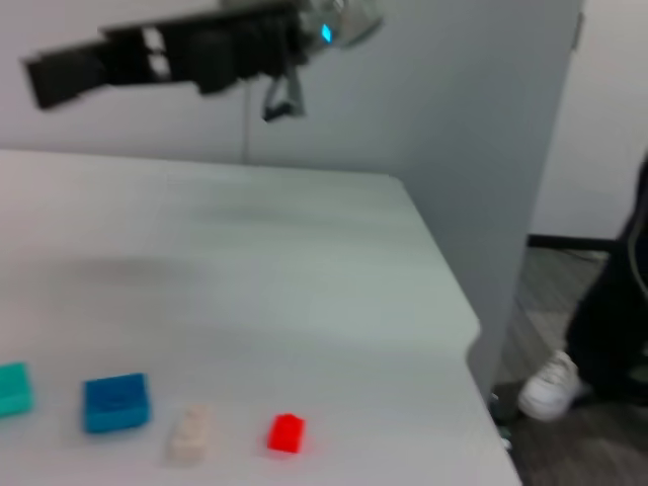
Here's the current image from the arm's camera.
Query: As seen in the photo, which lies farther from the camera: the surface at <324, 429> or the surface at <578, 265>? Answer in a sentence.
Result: Of the surface at <324, 429> and the surface at <578, 265>, the camera is farther from the surface at <578, 265>.
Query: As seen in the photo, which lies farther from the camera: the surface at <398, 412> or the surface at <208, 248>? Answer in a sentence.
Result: Of the surface at <398, 412> and the surface at <208, 248>, the camera is farther from the surface at <208, 248>.
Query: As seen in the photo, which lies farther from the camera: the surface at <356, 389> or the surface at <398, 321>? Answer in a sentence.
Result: Of the surface at <356, 389> and the surface at <398, 321>, the camera is farther from the surface at <398, 321>.
